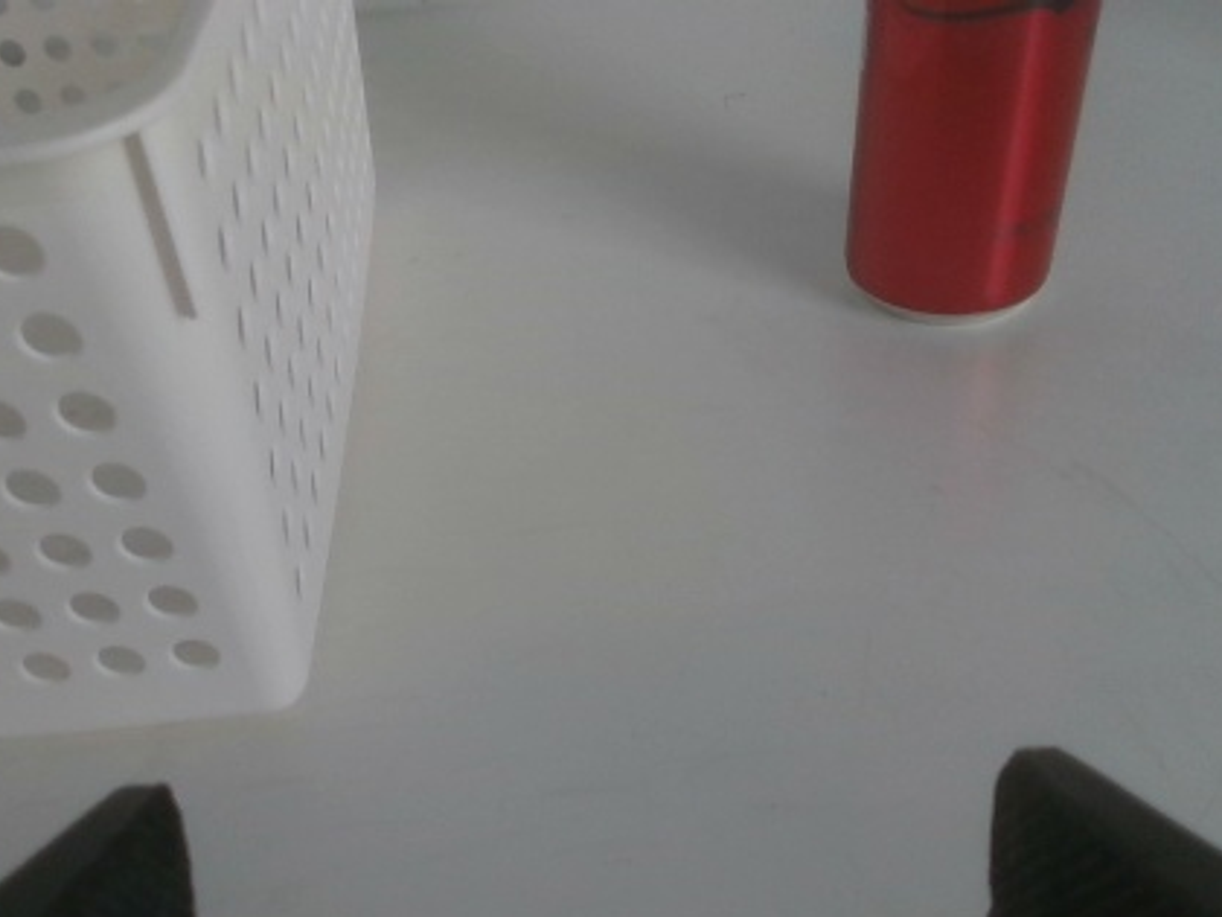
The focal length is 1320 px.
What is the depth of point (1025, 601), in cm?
29.2
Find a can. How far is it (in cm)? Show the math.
Location: (970, 152)
Edge pixels: (853, 140), (1070, 163)
Apparent size = √((1070 − 853)² + (163 − 140)²) = 218 px
Physical size ≈ 5.5 cm
Depth = focal length × physical size ÷ apparent size = 1320 × 5.5 ÷ 218 = 33.3 cm
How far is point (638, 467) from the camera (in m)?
0.340
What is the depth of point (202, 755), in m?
0.281
